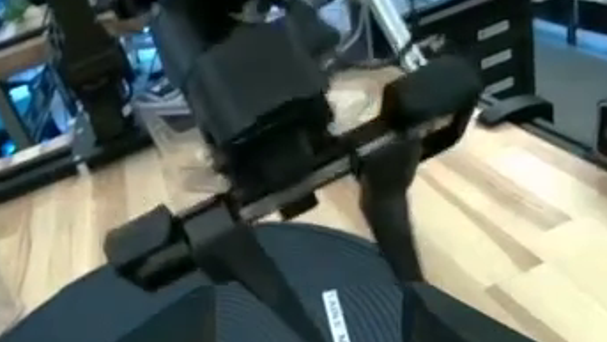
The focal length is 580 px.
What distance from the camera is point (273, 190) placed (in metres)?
0.26

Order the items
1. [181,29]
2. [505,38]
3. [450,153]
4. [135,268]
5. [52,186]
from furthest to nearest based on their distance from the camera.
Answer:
[505,38] → [52,186] → [450,153] → [181,29] → [135,268]

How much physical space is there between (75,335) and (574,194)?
393 mm

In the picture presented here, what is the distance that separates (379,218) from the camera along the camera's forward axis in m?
0.26

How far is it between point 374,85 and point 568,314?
42.2 centimetres

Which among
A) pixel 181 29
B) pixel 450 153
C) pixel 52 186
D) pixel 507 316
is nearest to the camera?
pixel 181 29

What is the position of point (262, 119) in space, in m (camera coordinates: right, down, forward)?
(-0.017, -0.020, 0.229)

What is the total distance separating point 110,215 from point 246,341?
28.9 centimetres

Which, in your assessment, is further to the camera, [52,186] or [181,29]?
[52,186]

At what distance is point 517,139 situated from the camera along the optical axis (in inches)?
20.66

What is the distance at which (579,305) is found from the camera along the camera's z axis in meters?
0.34

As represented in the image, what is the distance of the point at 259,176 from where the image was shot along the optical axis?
0.847 feet

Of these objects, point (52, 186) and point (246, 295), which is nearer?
point (246, 295)

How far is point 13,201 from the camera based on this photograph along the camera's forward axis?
0.71 m

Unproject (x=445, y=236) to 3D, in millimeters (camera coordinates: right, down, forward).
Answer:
(103, 49, 427)

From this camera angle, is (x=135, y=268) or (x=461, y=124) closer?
(x=135, y=268)

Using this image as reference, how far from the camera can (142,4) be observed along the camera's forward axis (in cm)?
31.7

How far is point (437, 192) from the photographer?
482 millimetres

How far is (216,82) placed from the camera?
22.4 cm

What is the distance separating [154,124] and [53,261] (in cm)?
16.8

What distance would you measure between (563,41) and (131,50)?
2791 mm

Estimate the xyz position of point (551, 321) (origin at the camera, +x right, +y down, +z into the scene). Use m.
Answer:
(0.143, 0.087, 0.336)

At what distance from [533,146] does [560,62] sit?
8.318ft
